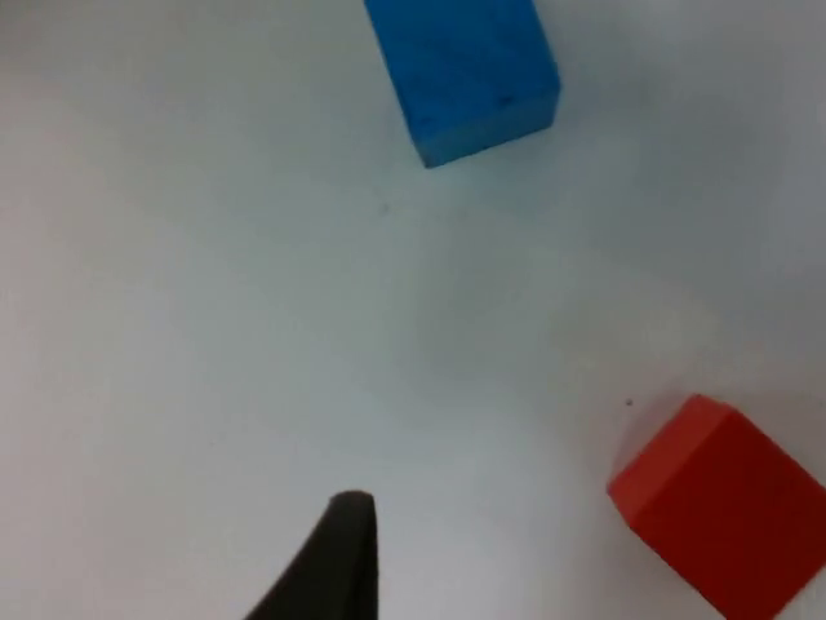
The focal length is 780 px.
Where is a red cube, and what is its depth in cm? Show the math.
Pixel: (723, 510)
Endpoints: (652, 436), (806, 583)
Size in pixels = √((806 − 652)² + (583 − 436)²) = 213 px
Real size ≈ 6.5 cm
Depth = focal length × real size / size in pixels = 780 × 6.5 / 213 = 23.8 cm
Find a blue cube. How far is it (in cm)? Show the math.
Pixel: (465, 71)
Endpoints: (394, 86), (545, 33)
Size in pixels = √((545 − 394)² + (86 − 33)²) = 160 px
Real size ≈ 4.9 cm
Depth = focal length × real size / size in pixels = 780 × 4.9 / 160 = 23.9 cm
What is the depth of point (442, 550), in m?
0.29
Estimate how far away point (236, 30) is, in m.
0.30
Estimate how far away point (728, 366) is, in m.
0.28
